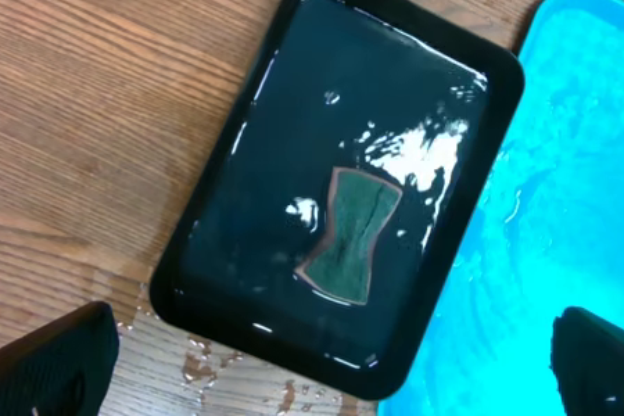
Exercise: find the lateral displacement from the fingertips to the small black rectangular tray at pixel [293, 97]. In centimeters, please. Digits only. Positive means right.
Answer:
-3.3
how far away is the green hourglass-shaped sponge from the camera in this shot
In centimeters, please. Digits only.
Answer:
32.6
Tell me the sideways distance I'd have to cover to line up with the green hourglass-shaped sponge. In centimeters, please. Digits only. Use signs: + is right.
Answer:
+1.1
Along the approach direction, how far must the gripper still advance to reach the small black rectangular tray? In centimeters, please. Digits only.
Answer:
26.2
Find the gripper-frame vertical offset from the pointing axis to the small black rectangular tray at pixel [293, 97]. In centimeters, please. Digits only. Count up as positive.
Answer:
-3.2
